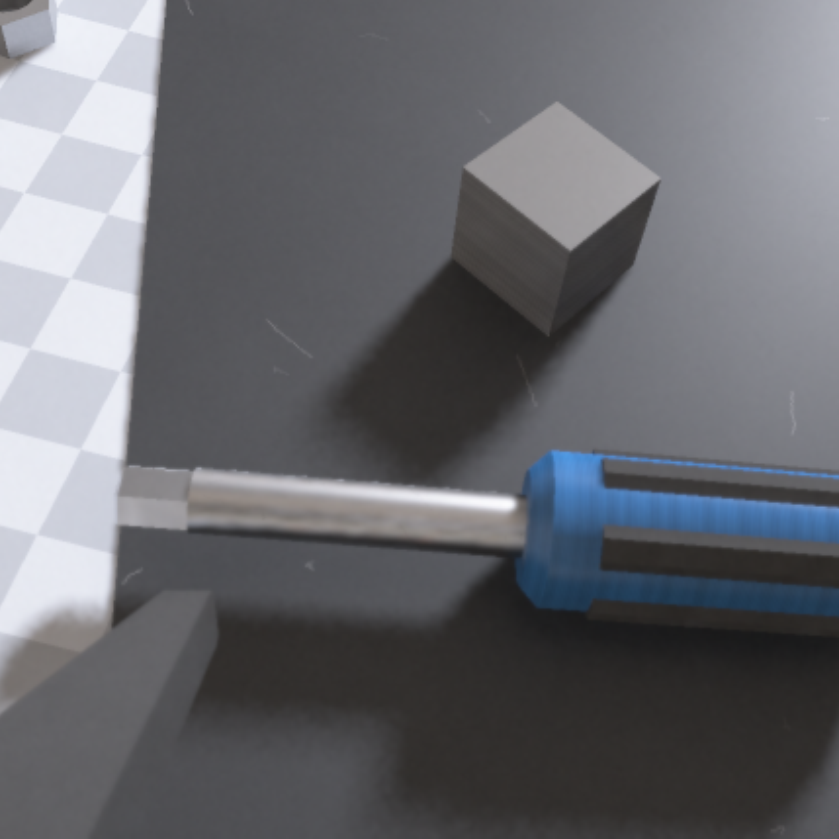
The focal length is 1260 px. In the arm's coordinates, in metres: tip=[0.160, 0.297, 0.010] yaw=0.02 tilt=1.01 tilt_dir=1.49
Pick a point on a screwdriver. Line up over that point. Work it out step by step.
Screwdriver: at (603, 534)
Spot straight below the gripper: (494, 794)
Gap right in the image: about 0.011 m
Gap up in the image: about 0.029 m
Image right, in the arm's axes = (cos(yaw), sin(yaw)) = (cos(0.02), sin(0.02)) = (1.000, 0.020)
Image up, in the arm's axes = (-sin(yaw), cos(yaw)) = (-0.020, 1.000)
Move = gap right * image right + gap up * image up = 0.011 * (1.000, 0.020) + 0.029 * (-0.020, 1.000) = (0.010, 0.029) m
Target = tip + move = (0.160, 0.297) + (0.010, 0.029) = (0.170, 0.326) m
Distance to move = sqrt(0.010^2 + 0.029^2) = 0.031 m
Lined up before moving (within 0.02 m)? 0.031 >= 0.02, so no
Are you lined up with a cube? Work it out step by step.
Cube: at (552, 216)
Spot straight below the gripper: (494, 794)
Gap right in the image: about 0.003 m
Gap up in the image: about 0.085 m
Image right, in the arm's axes = (cos(yaw), sin(yaw)) = (cos(0.02), sin(0.02)) = (1.000, 0.020)
Image up, in the arm's axes = (-sin(yaw), cos(yaw)) = (-0.020, 1.000)
Move = gap right * image right + gap up * image up = 0.003 * (1.000, 0.020) + 0.085 * (-0.020, 1.000) = (0.001, 0.085) m
Target = tip + move = (0.160, 0.297) + (0.001, 0.085) = (0.161, 0.382) m
Distance to move = sqrt(0.001^2 + 0.085^2) = 0.085 m
Lined up (within 0.02 m)? 0.085 >= 0.02, so no
